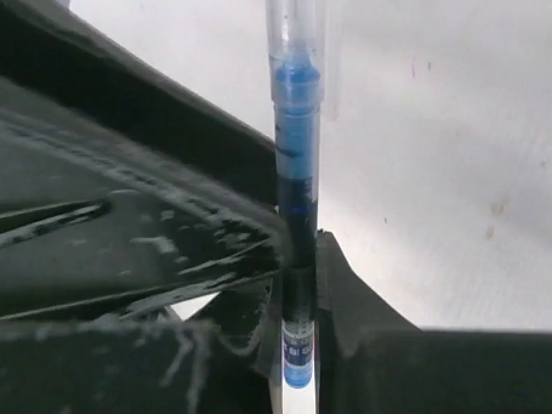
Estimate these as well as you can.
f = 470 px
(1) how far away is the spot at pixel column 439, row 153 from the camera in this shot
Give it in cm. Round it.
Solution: 24 cm
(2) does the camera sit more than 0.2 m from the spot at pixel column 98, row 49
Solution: Nope
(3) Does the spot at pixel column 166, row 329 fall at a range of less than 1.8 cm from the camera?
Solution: Nope
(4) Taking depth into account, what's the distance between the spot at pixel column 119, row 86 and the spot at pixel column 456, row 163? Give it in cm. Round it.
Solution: 18 cm
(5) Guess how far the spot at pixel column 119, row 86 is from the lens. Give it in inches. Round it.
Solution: 4 in
